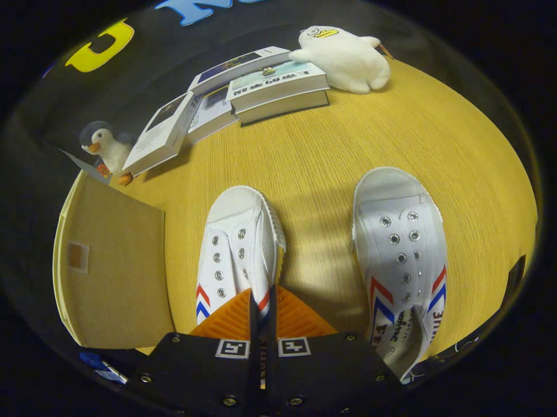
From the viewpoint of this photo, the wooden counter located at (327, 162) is 23cm away.
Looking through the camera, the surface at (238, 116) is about 29cm away.
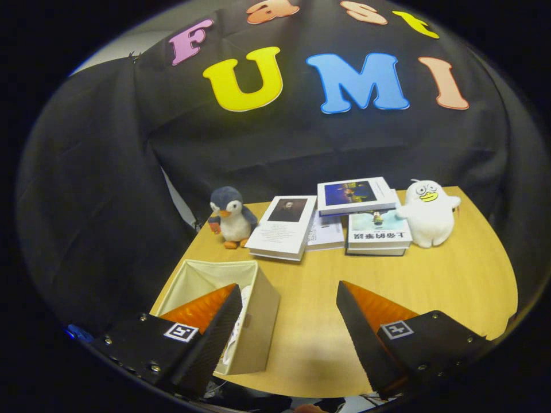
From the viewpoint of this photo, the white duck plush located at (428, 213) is 36cm away.
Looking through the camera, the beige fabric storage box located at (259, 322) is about 28cm away.
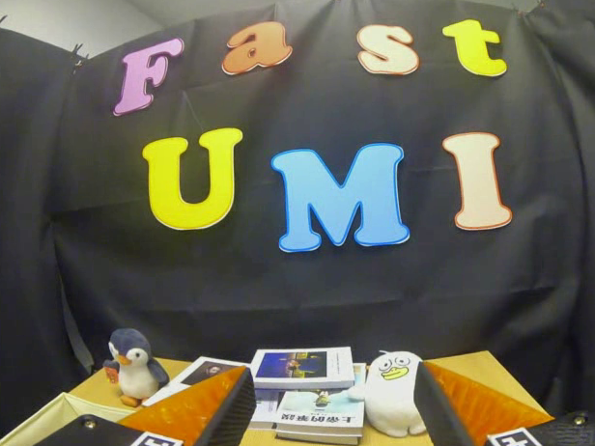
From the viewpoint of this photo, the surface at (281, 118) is 88cm away.
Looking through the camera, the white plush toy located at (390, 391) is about 47cm away.
